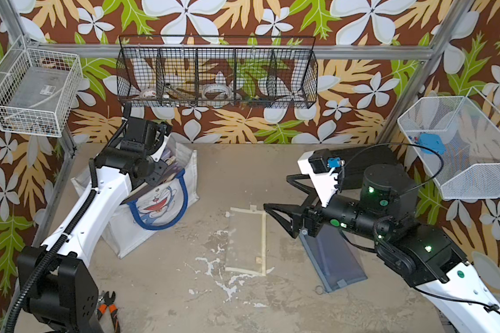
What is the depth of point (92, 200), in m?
0.52
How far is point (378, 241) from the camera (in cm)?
50.8
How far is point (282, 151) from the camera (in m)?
1.23
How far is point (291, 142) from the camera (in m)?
1.27
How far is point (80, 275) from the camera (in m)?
0.45
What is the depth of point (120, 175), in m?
0.57
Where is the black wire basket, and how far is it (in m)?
(160, 70), 0.986 m
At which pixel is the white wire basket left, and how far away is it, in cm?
(36, 87), 88.1 cm
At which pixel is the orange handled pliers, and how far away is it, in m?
(108, 298), 0.872 m
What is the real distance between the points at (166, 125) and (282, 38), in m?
0.46
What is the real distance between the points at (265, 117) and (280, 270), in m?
0.54
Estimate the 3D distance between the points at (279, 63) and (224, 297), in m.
0.70
